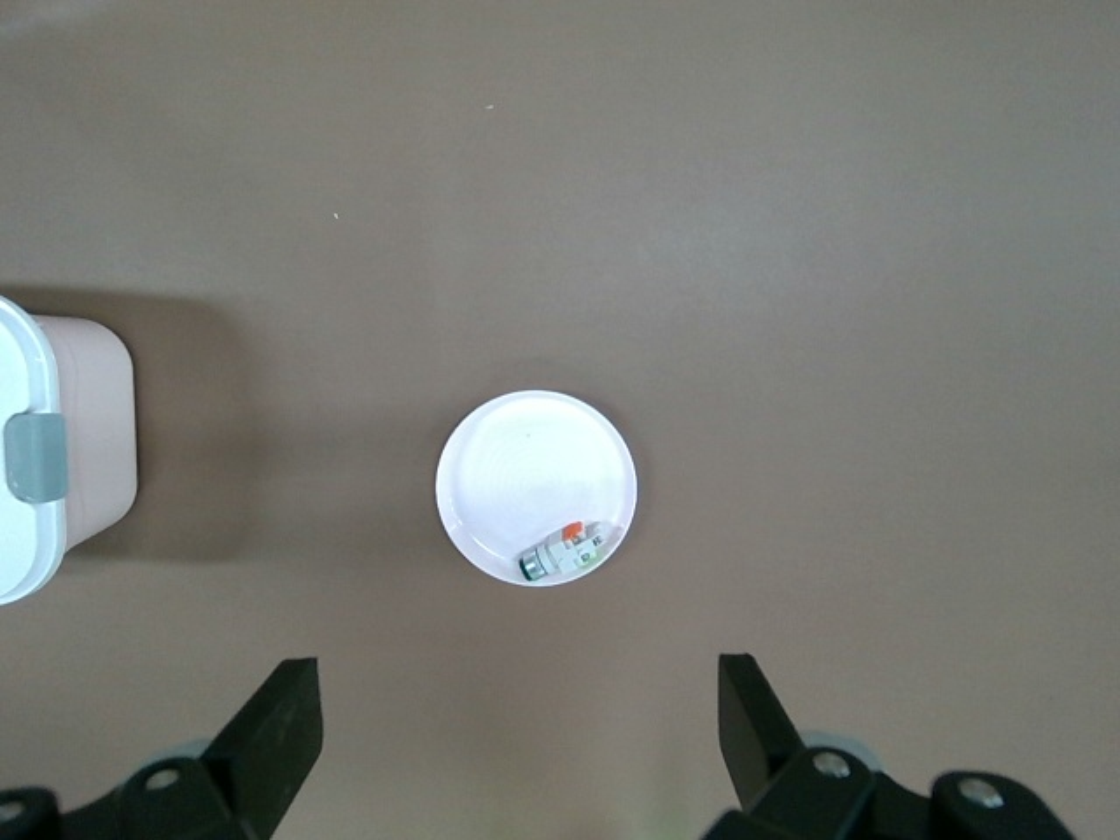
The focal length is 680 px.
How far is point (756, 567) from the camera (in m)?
0.643
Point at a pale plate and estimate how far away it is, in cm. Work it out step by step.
Pixel: (525, 466)
Edges: (436, 489), (637, 489)
Size in the image = 637 − 436 = 201 px
True size ≈ 18.5 cm
Depth = focal length × true size / size in the image = 680 × 18.5 / 201 = 62.6 cm
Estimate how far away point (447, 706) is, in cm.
67.1
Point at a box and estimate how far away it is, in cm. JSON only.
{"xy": [53, 455], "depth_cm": 49.0}
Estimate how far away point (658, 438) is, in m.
0.627
